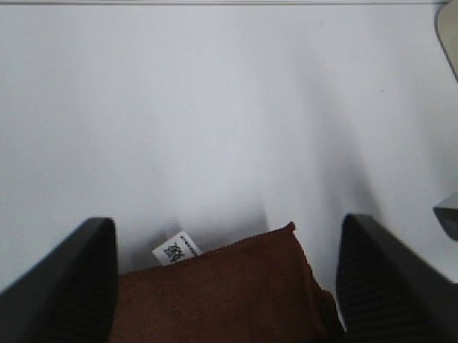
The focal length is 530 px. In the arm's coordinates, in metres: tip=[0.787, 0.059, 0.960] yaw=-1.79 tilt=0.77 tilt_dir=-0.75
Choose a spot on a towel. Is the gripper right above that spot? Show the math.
Towel: pixel (209, 320)
Where the gripper would land: (48, 261)
Offset right in the image ≈ 0.087 m
Offset up in the image ≈ -0.033 m
Image right, in the arm's axes = (cos(yaw), sin(yaw)) = (cos(-1.79), sin(-1.79)) = (-0.217, -0.976)
Image up, in the arm's axes = (-sin(yaw), cos(yaw)) = (0.976, -0.217)
Move = offset right × image right + offset up × image up = 0.087 × (-0.217, -0.976) + (-0.033) × (0.976, -0.217) = (-0.051, -0.078) m
Target = tip + move = (0.787, 0.059) + (-0.051, -0.078) = (0.736, -0.019) m
Distance to move = √((-0.051)² + (-0.078)²) = 0.093 m
Lined up (within 0.02 m)? 0.093 ≥ 0.02, so no
